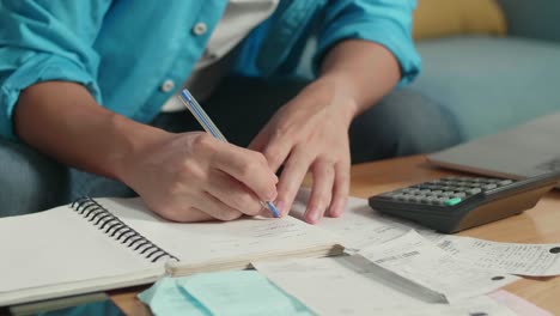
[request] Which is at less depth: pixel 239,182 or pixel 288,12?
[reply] Pixel 239,182
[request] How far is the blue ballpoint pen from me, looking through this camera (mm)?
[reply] 1011 millimeters
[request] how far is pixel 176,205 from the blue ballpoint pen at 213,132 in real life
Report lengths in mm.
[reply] 70 millimeters
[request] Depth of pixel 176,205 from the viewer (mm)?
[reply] 983 millimeters
